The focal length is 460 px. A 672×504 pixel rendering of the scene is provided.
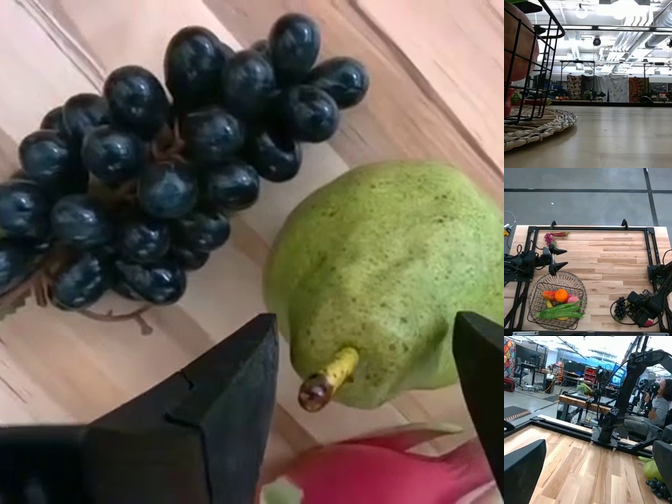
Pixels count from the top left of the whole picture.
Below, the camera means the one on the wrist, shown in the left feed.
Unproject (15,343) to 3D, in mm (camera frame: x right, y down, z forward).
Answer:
(-95, 38, 204)

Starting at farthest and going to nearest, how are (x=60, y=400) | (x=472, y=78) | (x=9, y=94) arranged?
(x=60, y=400) → (x=9, y=94) → (x=472, y=78)

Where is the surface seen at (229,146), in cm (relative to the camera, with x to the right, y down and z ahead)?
(-0.6, -3.1, 13.6)

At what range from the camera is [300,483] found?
152 millimetres

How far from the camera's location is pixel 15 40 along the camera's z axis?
0.182 metres

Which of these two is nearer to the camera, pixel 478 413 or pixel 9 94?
pixel 478 413

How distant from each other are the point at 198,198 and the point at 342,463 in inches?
4.08

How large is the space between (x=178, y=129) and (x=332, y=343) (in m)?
0.082

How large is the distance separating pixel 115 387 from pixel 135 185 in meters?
0.096

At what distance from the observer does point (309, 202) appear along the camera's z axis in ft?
0.438

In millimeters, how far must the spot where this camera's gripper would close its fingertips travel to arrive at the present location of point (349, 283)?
13

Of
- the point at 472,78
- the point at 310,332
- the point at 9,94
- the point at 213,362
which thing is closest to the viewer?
the point at 213,362

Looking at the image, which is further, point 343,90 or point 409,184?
point 343,90

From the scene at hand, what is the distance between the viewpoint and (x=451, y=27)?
15.7 centimetres

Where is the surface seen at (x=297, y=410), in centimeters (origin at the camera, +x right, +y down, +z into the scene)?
(2.0, 6.7, 19.1)

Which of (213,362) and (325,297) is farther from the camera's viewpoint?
(325,297)

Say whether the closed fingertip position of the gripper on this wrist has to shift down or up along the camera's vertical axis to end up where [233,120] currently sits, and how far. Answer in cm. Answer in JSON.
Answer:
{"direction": "up", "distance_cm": 5.7}

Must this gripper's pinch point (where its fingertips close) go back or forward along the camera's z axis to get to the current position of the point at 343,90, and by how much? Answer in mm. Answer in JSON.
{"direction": "forward", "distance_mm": 38}

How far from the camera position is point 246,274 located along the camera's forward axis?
185 millimetres

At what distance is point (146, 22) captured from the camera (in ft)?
0.570

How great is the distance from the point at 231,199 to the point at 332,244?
1.67 inches

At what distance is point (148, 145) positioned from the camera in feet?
0.472

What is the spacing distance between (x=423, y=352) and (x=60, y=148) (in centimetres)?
11.9

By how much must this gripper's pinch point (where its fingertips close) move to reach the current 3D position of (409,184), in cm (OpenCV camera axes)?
(1.4, -3.7, 1.4)

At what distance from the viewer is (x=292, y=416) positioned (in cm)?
19.2

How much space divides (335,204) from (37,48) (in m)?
0.132

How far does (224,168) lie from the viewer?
5.54 inches
